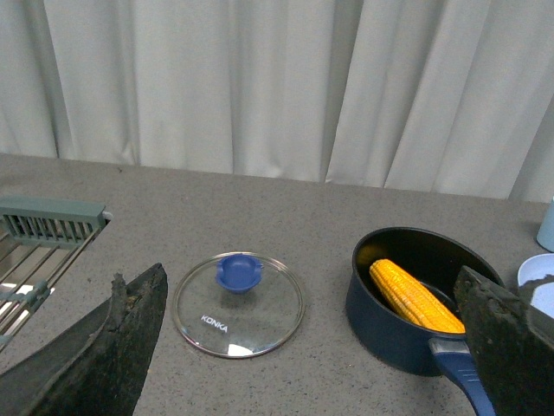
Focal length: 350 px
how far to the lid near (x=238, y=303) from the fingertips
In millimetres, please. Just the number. 363
